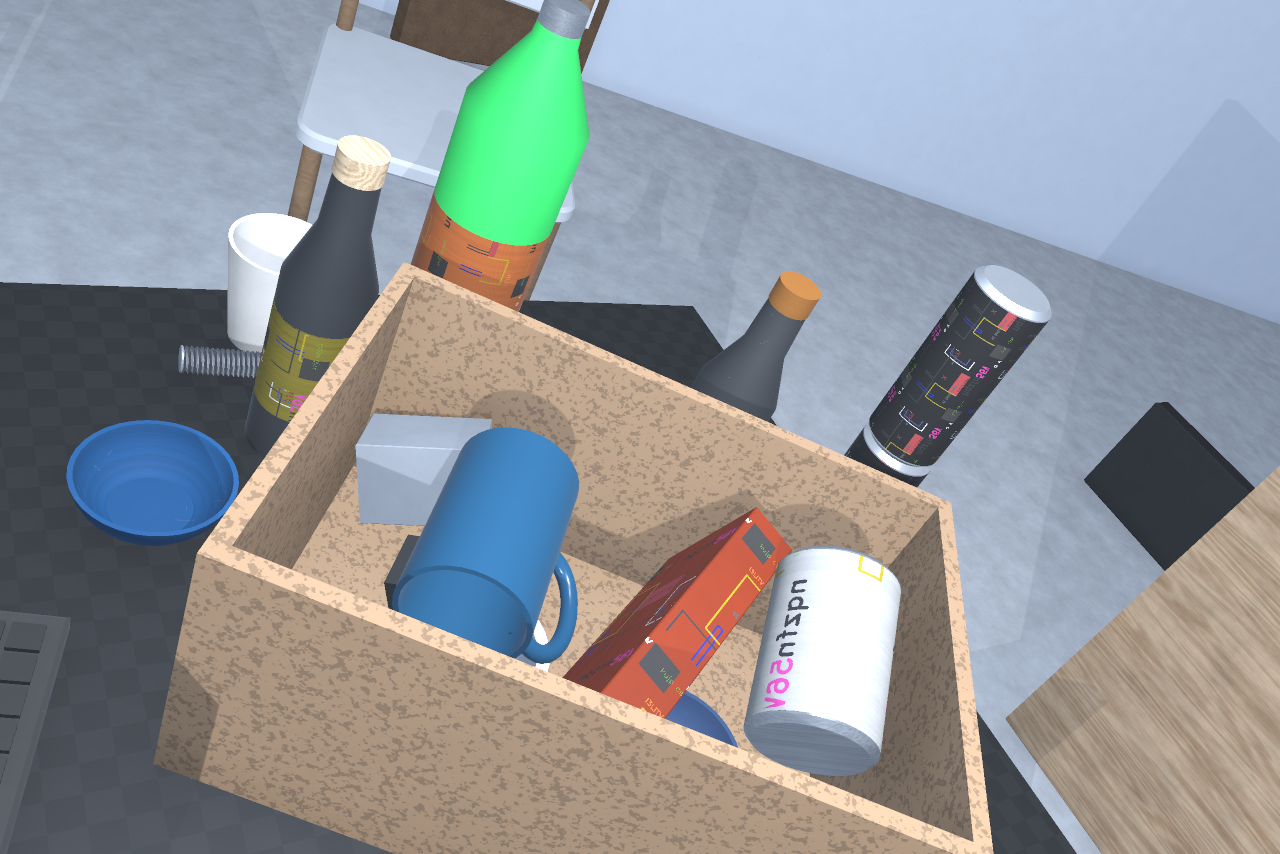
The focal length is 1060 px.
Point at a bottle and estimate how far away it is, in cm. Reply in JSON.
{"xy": [510, 162], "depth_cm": 69.3}
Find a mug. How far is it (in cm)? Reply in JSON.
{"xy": [498, 542], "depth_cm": 51.3}
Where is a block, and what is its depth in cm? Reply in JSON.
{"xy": [408, 464], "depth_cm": 65.2}
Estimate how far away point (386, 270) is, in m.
2.17
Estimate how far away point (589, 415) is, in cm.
68.1
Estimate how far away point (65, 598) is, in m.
0.59
